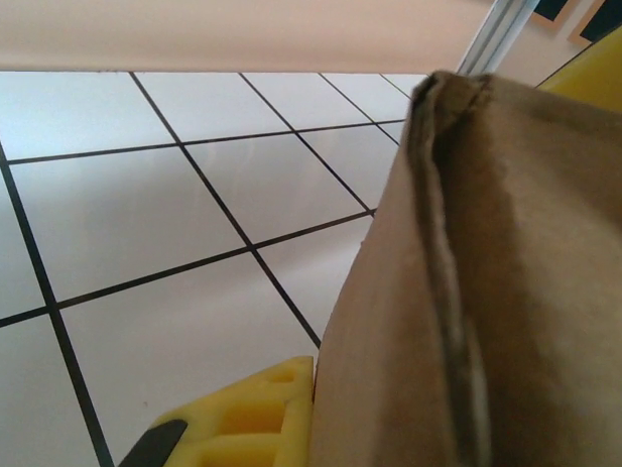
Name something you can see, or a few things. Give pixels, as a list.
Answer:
- cardboard [495,292]

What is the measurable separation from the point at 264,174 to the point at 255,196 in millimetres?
25

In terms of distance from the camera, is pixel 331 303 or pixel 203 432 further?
pixel 331 303

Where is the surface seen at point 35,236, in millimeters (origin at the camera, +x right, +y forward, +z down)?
(-132, 190, 1)

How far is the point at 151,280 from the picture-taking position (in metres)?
0.194

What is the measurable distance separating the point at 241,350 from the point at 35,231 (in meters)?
0.116

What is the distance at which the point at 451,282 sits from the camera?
34mm

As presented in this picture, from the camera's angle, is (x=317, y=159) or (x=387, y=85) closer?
(x=317, y=159)

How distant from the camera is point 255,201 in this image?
25.8 centimetres

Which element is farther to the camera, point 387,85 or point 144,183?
point 387,85

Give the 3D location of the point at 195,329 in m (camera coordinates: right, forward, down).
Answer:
(-0.053, 0.183, 0.044)

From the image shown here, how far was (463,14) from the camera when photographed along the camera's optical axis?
0.556 m

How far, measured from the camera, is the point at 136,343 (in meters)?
0.170

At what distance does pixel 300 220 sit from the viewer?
259 millimetres

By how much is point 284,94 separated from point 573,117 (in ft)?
1.174

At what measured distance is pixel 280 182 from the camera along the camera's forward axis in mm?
279

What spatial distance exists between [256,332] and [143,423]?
6.1cm

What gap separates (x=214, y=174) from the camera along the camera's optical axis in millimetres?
262
